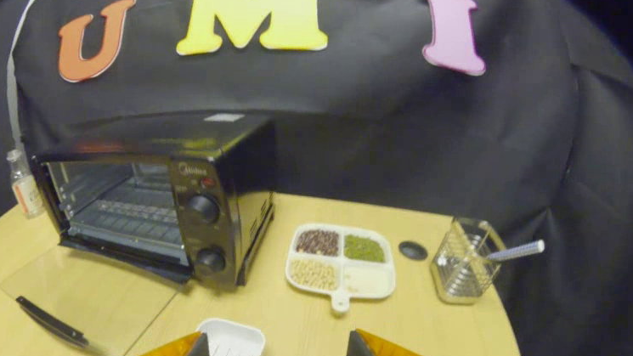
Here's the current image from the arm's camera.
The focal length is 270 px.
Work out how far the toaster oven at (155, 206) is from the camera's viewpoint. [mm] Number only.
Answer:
406
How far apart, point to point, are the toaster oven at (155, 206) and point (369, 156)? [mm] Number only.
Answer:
469
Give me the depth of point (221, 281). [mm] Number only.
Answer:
294
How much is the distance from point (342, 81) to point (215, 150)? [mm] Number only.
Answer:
422
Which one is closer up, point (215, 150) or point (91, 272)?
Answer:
point (215, 150)
